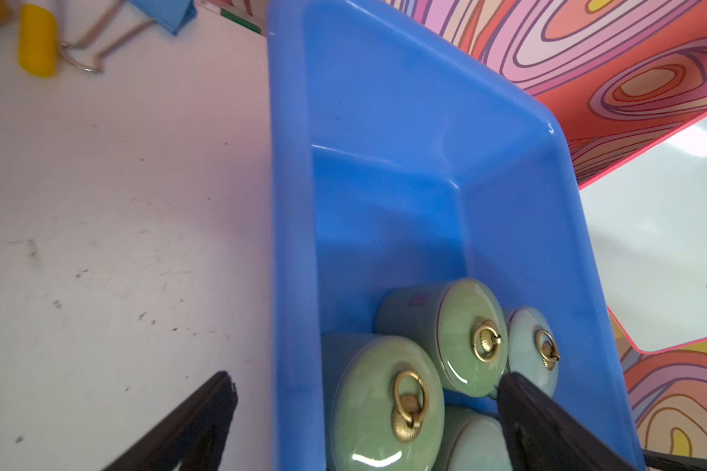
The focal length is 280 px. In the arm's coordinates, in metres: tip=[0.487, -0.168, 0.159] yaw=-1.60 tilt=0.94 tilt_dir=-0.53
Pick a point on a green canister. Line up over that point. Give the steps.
Green canister: at (381, 386)
Going straight down, the gripper lands at: (261, 357)
Offset right in the image ~ 0.040 m
Offset up in the image ~ -0.009 m
Image right, in the arm's axes = (cos(yaw), sin(yaw)) = (cos(-1.60), sin(-1.60)) = (-0.029, -1.000)
Image up, in the arm's axes = (-sin(yaw), cos(yaw)) = (1.000, -0.029)
Move = offset right * image right + offset up * image up = 0.040 * (-0.029, -1.000) + (-0.009) * (1.000, -0.029) = (-0.010, -0.040) m
New position = tip + move = (0.487, -0.168) + (-0.010, -0.040) = (0.477, -0.208) m
Distance to move = sqrt((-0.010)**2 + (-0.040)**2) = 0.041 m
Lined up to begin with (within 0.02 m)? 0.041 >= 0.02, so no
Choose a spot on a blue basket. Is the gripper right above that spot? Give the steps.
Blue basket: at (426, 185)
Going straight down, the gripper lands at: (261, 357)
Offset right in the image ~ 0.175 m
Offset up in the image ~ 0.176 m
Image right, in the arm's axes = (cos(yaw), sin(yaw)) = (cos(-1.60), sin(-1.60)) = (-0.029, -1.000)
Image up, in the arm's axes = (-sin(yaw), cos(yaw)) = (1.000, -0.029)
Move = offset right * image right + offset up * image up = 0.175 * (-0.029, -1.000) + 0.176 * (1.000, -0.029) = (0.171, -0.180) m
New position = tip + move = (0.487, -0.168) + (0.171, -0.180) = (0.658, -0.348) m
Distance to move = sqrt(0.171**2 + (-0.180)**2) = 0.248 m
Lined up (within 0.02 m)? 0.248 >= 0.02, so no
